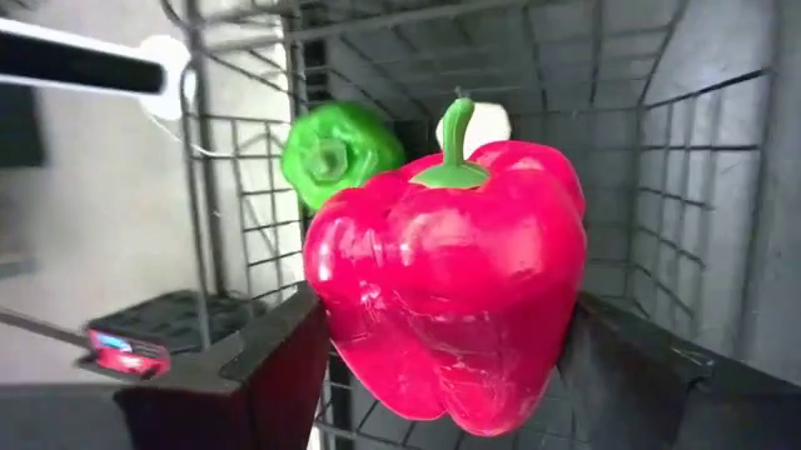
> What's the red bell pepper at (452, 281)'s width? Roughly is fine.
The red bell pepper at (452, 281) is roughly 62 millimeters across.
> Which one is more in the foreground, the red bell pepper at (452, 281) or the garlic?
Between the red bell pepper at (452, 281) and the garlic, the one more in the foreground is the red bell pepper.
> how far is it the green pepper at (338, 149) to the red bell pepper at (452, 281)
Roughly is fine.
A straight line from the green pepper at (338, 149) to the red bell pepper at (452, 281) would be 194 millimeters long.
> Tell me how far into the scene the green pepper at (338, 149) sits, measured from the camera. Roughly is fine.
The green pepper at (338, 149) has a depth from the camera of 255 millimeters.
